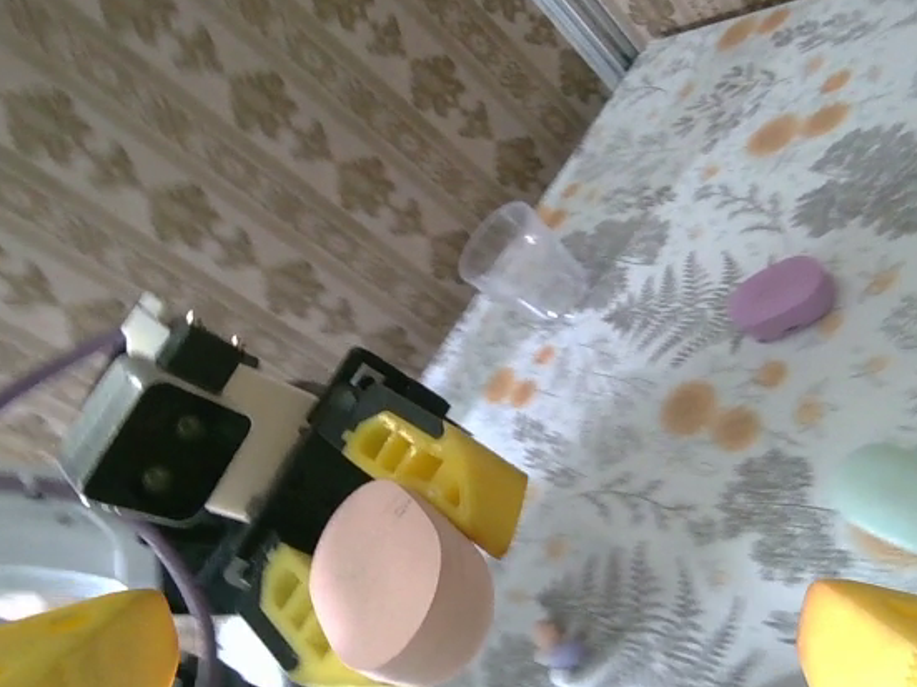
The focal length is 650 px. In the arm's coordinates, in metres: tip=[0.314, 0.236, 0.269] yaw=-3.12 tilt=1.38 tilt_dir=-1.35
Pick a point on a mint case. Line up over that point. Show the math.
Mint case: pixel (907, 496)
Where the gripper would land: below the picture
Offset right in the picture ≈ 0.033 m
Offset up in the picture ≈ 0.124 m
Picture right, in the arm's axes = (cos(yaw), sin(yaw)) = (cos(-3.12), sin(-3.12)) = (-1.000, -0.022)
Picture up, in the arm's axes = (-sin(yaw), cos(yaw)) = (0.022, -1.000)
Move = offset right × picture right + offset up × picture up = 0.033 × (-1.000, -0.022) + 0.124 × (0.022, -1.000) = (-0.030, -0.125) m
Target = tip + move = (0.314, 0.236) + (-0.030, -0.125) = (0.284, 0.111) m
Length of the move = √((-0.030)² + (-0.125)²) = 0.129 m
Lined up before moving (within 0.02 m)? 0.129 ≥ 0.02, so no
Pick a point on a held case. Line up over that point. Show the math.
Held case: pixel (400, 579)
Where the gripper would land: below the picture
Offset right in the picture ≈ -0.049 m
Offset up in the picture ≈ 0.037 m
Picture right, in the arm's axes = (cos(yaw), sin(yaw)) = (cos(-3.12), sin(-3.12)) = (-1.000, -0.022)
Picture up, in the arm's axes = (-sin(yaw), cos(yaw)) = (0.022, -1.000)
Move = offset right × picture right + offset up × picture up = -0.049 × (-1.000, -0.022) + 0.037 × (0.022, -1.000) = (0.050, -0.036) m
Target = tip + move = (0.314, 0.236) + (0.050, -0.036) = (0.364, 0.200) m
Length of the move = √(0.050² + (-0.036)²) = 0.062 m
Lined up before moving (within 0.02 m)? 0.062 ≥ 0.02, so no
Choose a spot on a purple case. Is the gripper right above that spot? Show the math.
Purple case: pixel (778, 296)
Where the gripper would land: below the picture
Offset right in the picture ≈ 0.031 m
Offset up in the picture ≈ 0.272 m
Picture right, in the arm's axes = (cos(yaw), sin(yaw)) = (cos(-3.12), sin(-3.12)) = (-1.000, -0.022)
Picture up, in the arm's axes = (-sin(yaw), cos(yaw)) = (0.022, -1.000)
Move = offset right × picture right + offset up × picture up = 0.031 × (-1.000, -0.022) + 0.272 × (0.022, -1.000) = (-0.025, -0.273) m
Target = tip + move = (0.314, 0.236) + (-0.025, -0.273) = (0.289, -0.037) m
Length of the move = √((-0.025)² + (-0.273)²) = 0.274 m
Lined up (within 0.02 m)? 0.274 ≥ 0.02, so no
